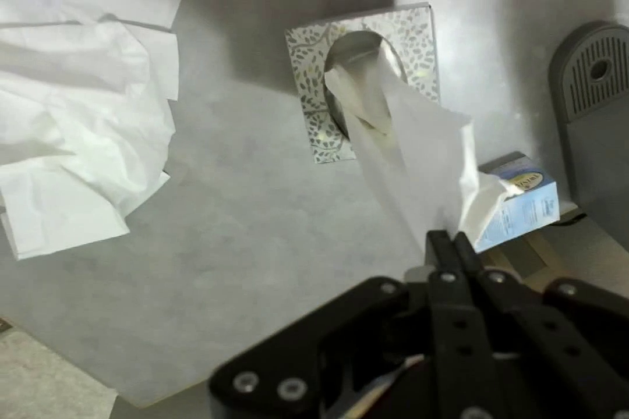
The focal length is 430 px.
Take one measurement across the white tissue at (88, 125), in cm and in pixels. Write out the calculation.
True size ≈ 22.1 cm
Endpoints: (88, 25), (88, 242)
Apparent size = 242 − 25 = 217 px
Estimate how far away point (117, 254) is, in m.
0.600
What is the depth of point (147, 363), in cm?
72.8
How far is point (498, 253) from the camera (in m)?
0.720
